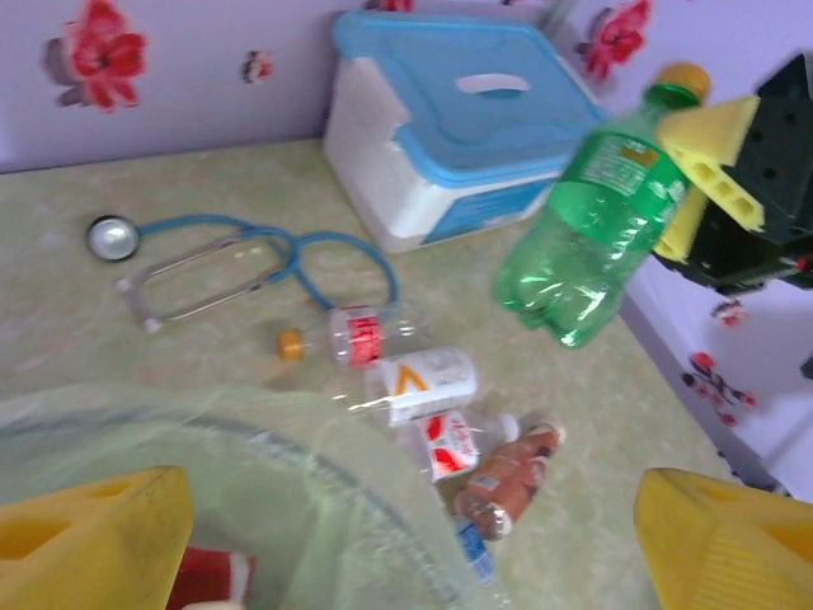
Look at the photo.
(1) Pulled directly away from the camera, would the green bottle at x=607, y=210 lead the way ahead of the brown bottle at x=498, y=492?
Solution: no
(2) If this photo were turned upside down, which would then appear lower in it: the brown bottle at x=498, y=492 or the green bottle at x=607, y=210?
Solution: the green bottle
(3) Ranking the objects by how close they appear to the image's bottom edge, closest first, does the brown bottle at x=498, y=492 rank above the green bottle at x=607, y=210?
Solution: yes
(4) Suppose a camera move to centre the green bottle at x=607, y=210 is too small. Which side of centre will the green bottle at x=607, y=210 still be on, left or right?
Solution: right
